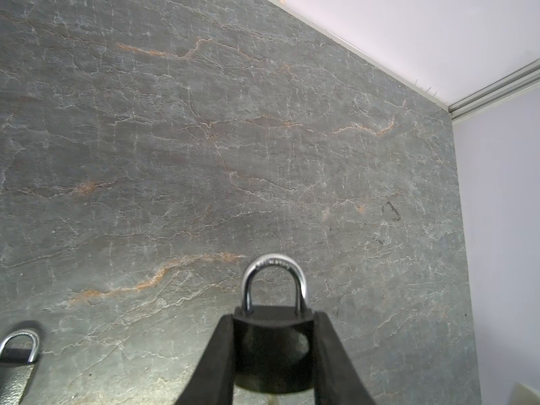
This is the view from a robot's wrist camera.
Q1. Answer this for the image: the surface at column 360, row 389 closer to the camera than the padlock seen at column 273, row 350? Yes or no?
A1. Yes.

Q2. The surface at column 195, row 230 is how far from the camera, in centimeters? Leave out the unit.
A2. 27.2

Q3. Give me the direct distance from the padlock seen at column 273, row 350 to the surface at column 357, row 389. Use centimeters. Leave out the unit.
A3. 3.2

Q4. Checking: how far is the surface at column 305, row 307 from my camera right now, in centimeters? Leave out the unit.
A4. 9.3

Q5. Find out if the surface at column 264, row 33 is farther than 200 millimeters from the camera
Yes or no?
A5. Yes.

